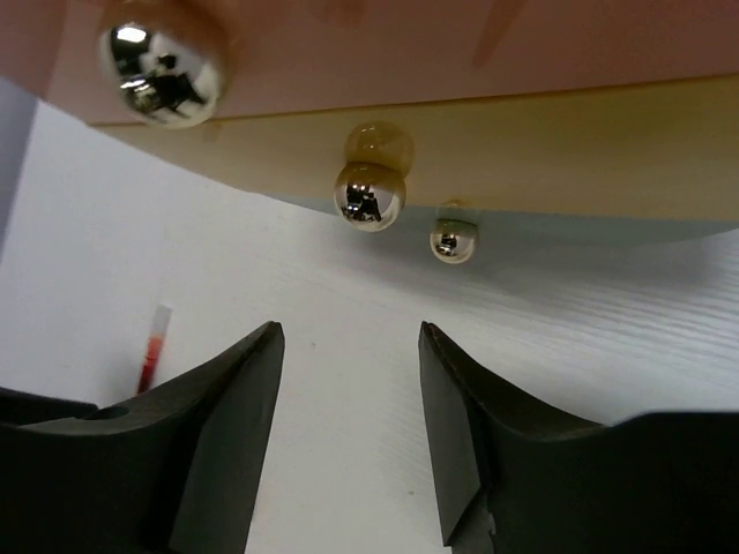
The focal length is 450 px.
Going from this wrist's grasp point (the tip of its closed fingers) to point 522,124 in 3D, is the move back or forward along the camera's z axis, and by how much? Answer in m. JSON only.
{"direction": "back", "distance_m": 0.051}

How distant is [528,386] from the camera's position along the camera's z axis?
0.784 feet

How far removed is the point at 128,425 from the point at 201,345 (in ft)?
1.091

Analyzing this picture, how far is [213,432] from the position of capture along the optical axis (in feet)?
0.270

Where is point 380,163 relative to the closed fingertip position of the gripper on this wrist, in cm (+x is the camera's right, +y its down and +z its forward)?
(1.0, -5.4, -0.9)

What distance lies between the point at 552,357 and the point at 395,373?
94 mm

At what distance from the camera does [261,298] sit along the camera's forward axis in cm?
35.0

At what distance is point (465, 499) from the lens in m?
0.080

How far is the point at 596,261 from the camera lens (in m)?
0.228

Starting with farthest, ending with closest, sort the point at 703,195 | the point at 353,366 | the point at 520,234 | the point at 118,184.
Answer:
the point at 118,184
the point at 353,366
the point at 520,234
the point at 703,195

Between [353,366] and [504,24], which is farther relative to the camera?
[353,366]

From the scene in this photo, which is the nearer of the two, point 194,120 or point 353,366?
point 194,120

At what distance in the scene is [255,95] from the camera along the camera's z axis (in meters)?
0.110

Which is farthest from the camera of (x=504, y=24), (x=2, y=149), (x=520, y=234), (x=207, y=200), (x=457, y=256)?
(x=2, y=149)

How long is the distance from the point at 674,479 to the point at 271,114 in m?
0.116

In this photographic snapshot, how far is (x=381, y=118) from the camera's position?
109 mm

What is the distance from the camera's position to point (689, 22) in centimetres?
6.2

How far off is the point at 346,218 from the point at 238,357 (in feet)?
0.187

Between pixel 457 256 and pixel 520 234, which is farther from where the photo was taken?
pixel 520 234

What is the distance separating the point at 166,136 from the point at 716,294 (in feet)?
0.781

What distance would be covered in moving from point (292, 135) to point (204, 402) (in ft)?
0.270

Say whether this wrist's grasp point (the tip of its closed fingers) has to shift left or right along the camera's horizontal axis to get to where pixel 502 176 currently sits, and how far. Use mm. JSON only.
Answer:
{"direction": "right", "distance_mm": 44}

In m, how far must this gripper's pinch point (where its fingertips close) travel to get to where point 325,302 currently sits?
0.169

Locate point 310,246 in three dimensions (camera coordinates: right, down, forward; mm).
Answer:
(-44, -27, 330)

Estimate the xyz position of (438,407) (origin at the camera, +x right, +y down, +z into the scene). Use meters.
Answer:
(0.017, 0.030, 0.111)

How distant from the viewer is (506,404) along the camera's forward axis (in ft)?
0.272

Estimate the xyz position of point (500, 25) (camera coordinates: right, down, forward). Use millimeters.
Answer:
(20, -40, 70)
